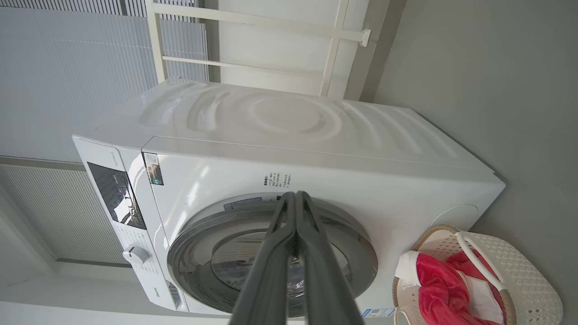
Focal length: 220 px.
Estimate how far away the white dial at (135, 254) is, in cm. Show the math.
True span ≈ 5.4 cm
Edges: (126, 248), (144, 261)
Span in the image = sqrt((144 - 126)^2 + (261 - 248)^2) = 22 px
Distance = focal length * true span / span in the image = 220 * 5.4 / 22 = 54.0 cm
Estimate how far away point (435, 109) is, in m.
0.670
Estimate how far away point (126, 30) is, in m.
1.074
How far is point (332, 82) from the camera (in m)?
1.253
